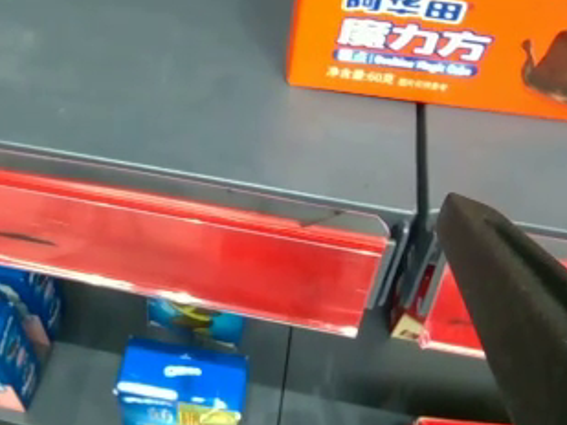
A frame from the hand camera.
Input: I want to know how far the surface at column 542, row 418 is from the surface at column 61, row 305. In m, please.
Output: 0.606
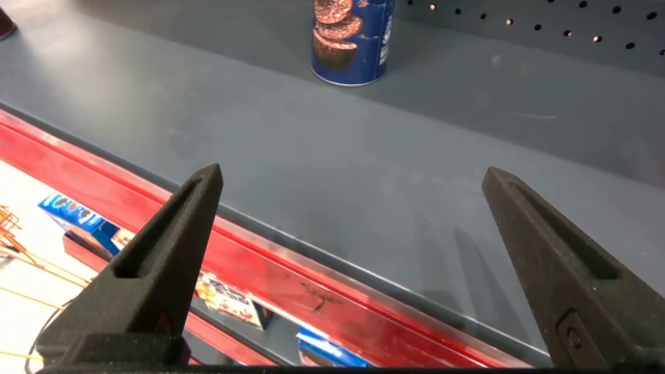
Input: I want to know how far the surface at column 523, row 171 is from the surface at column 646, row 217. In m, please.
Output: 0.071
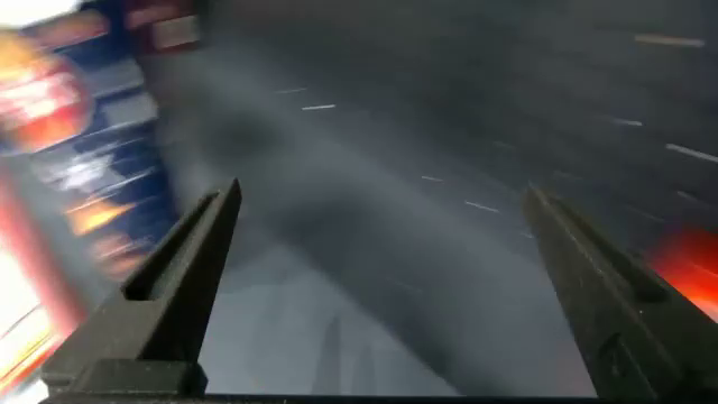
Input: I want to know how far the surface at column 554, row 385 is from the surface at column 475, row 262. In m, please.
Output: 0.118
